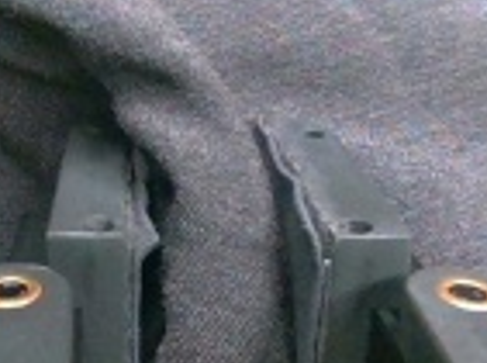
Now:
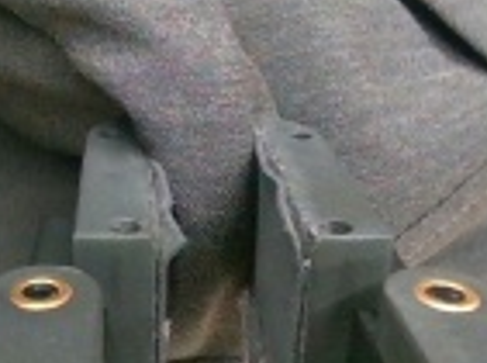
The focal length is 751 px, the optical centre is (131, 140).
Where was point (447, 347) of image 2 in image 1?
on the gripper
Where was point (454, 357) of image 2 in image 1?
on the gripper
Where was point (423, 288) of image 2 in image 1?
on the gripper
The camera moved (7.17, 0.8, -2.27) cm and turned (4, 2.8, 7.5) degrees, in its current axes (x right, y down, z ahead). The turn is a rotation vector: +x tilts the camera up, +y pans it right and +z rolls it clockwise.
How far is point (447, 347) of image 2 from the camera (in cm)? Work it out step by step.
Same point in image 1: it moves with the camera, so can't triangulate
Estimated depth: about 6.5 cm
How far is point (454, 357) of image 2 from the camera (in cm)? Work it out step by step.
Same point in image 1: it moves with the camera, so can't triangulate
Estimated depth: about 6.3 cm
